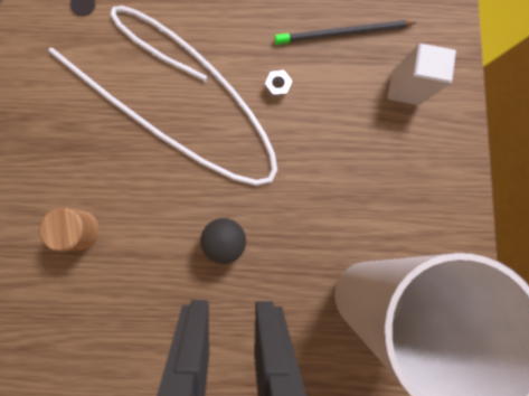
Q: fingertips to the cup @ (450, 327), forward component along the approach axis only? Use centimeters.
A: The forward offset of the cup @ (450, 327) from the gripper's fingertips along the approach axis is 6.7 cm.
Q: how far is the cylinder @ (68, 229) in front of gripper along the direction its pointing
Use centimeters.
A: The cylinder @ (68, 229) lies ahead of the gripper tips, along the gripper axis, by 10.1 cm.
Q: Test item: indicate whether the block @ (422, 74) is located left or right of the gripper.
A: In this image, the block @ (422, 74) sits on the gripper's right.
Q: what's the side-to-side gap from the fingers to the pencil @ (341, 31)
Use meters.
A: Laterally, the pencil @ (341, 31) lies away from the gripper tips by 0.094 m right.
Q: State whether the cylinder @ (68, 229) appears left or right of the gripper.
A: With the gripper as reference, the cylinder @ (68, 229) sits to the left.
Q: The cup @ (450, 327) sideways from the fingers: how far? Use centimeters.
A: The sideways correction needed to align the end effector with the cup @ (450, 327) is 13.9 cm right.
